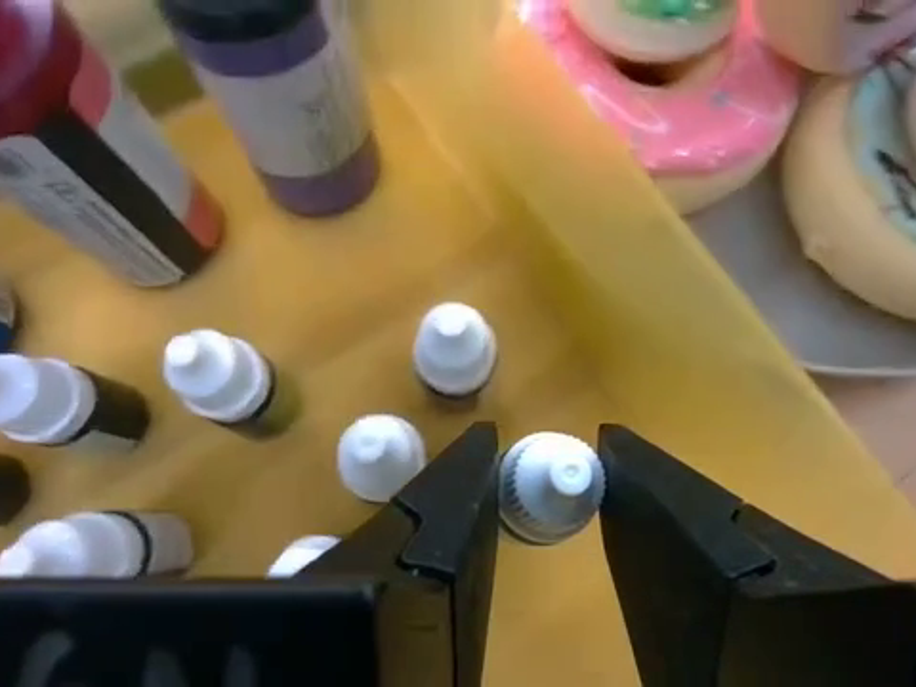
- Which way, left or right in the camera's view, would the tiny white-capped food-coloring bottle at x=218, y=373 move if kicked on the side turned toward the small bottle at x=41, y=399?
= right
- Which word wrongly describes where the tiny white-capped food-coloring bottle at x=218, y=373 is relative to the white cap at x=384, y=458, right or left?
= right
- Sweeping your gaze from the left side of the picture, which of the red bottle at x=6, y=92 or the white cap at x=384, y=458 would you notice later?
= the white cap
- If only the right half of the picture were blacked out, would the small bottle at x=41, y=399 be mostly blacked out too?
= no
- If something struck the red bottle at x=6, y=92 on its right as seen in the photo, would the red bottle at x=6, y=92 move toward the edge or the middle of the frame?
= the edge
